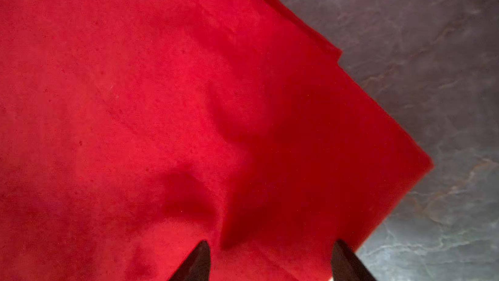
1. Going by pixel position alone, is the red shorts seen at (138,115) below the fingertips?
No.
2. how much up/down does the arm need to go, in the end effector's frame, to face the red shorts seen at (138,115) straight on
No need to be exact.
Estimate: 5 cm up.
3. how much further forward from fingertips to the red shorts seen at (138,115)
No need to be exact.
The red shorts seen at (138,115): 5 cm.
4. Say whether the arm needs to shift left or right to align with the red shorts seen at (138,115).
Left!
